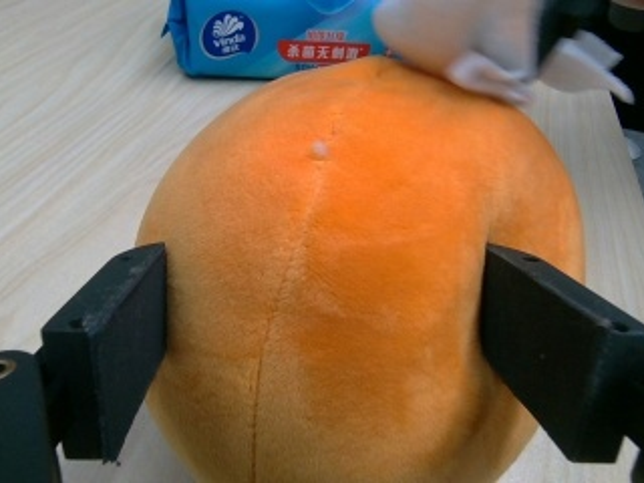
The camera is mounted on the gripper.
### The plush ball at x=359, y=264 and the spot at x=479, y=421: distance? No need to be exact.
about 4 cm

### Who's farther from the camera here, the spot at x=578, y=250 or the plush ball at x=359, y=264?
the spot at x=578, y=250

### what is distance of the spot at x=479, y=421 to the camera
No need to be exact.
about 9 cm

